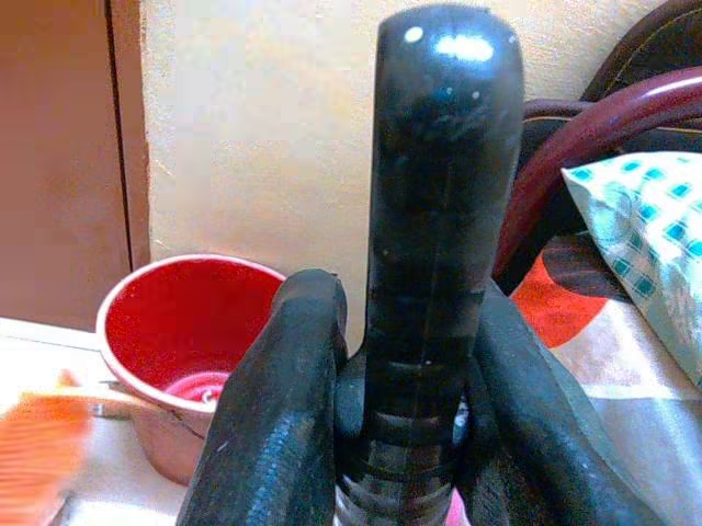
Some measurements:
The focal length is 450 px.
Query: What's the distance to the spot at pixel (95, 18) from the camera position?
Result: Approximately 48.9 cm.
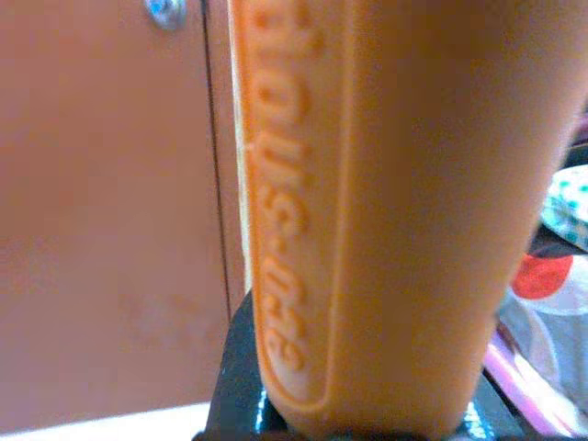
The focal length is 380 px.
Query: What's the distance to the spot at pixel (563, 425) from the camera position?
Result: Approximately 52.7 cm.
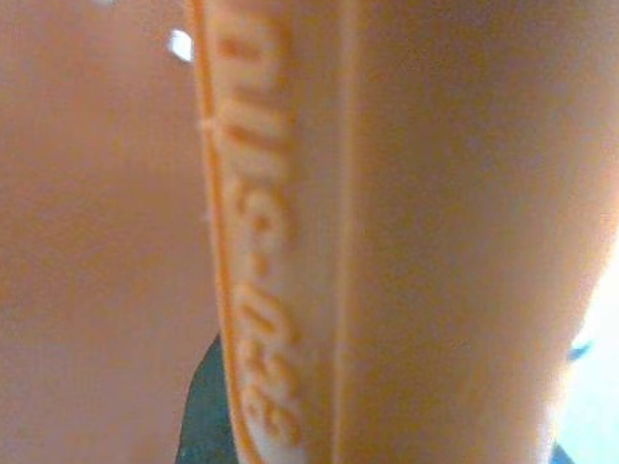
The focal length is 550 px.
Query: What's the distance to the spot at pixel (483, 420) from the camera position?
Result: Approximately 6.2 cm.
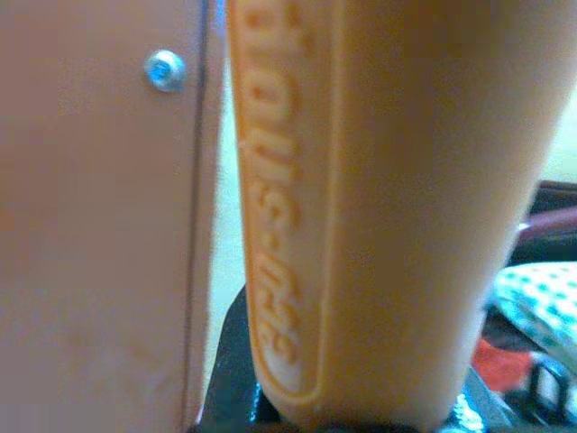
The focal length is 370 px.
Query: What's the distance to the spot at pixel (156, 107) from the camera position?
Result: Approximately 53.3 cm.
